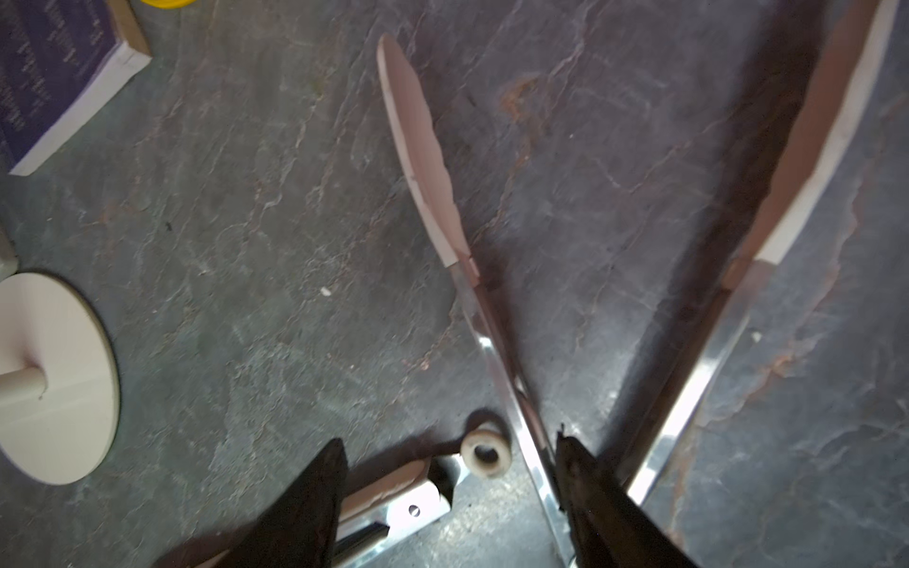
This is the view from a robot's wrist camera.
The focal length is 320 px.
**Question:** Where does the book at 74,46 sit, left or right, with respect to the gripper?
(a) right
(b) left
**Answer:** b

**Question:** How far ahead, along the approach direction, is the book at 74,46 from the gripper fingers?
(a) 6.2 in
(b) 21.6 in
(c) 11.5 in
(d) 3.3 in
**Answer:** a

**Question:** In the wrist camera, up or down from the end effector centerline, how far is the book at 74,46?
(a) 4.6 in up
(b) 4.6 in down
**Answer:** a

